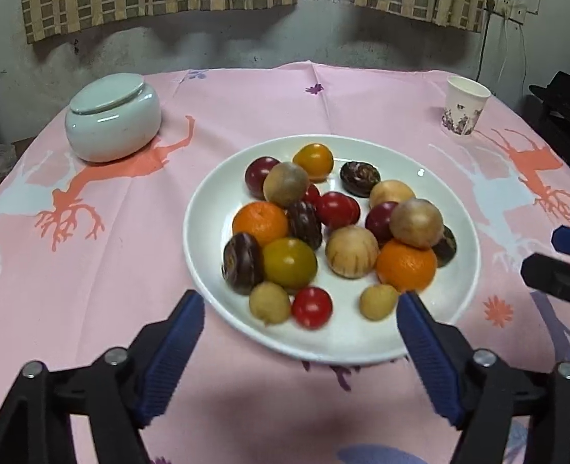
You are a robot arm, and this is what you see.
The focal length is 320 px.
farther from camera (the pale green lidded jar at pixel (113, 117) vs the paper cup at pixel (465, 105)) = paper cup
the pink tablecloth at pixel (119, 244) z distance from camera (cm) = 26.8
the green-yellow tomato at pixel (290, 263) depth value (cm) = 21.9
depth of the white plate at pixel (207, 264) (cm) = 23.7
